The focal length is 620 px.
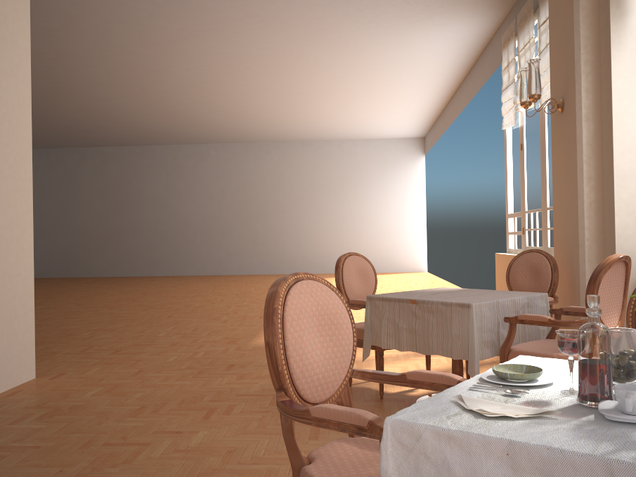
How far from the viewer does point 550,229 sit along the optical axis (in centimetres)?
638

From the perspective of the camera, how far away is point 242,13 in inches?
320

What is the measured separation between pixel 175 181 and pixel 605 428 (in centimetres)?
1860

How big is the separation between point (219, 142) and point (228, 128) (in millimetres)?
2264

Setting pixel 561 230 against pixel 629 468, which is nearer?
pixel 629 468

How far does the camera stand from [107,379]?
4.73 meters

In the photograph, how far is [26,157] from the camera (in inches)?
186

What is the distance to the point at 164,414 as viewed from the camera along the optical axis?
3.72 m

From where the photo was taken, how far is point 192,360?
539 cm

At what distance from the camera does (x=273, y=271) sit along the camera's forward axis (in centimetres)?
1877

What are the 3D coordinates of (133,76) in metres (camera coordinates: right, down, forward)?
(-3.28, -2.89, 11.06)

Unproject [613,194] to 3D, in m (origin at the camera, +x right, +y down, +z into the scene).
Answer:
(1.88, -0.28, 3.97)

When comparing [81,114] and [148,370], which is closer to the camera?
[148,370]

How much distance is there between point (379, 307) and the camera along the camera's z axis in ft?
12.4

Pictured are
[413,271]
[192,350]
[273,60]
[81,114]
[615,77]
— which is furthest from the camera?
[413,271]

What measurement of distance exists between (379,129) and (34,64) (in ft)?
30.5

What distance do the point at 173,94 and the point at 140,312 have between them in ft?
17.0

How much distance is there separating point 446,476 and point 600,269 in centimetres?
221

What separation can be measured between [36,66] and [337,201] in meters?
10.0

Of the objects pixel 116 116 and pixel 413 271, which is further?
pixel 413 271

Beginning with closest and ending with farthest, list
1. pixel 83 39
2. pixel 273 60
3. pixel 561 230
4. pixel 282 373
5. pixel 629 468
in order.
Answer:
pixel 629 468, pixel 282 373, pixel 561 230, pixel 83 39, pixel 273 60

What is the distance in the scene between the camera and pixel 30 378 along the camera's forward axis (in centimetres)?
473

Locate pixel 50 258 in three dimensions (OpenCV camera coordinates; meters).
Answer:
(-8.24, 0.63, 19.19)
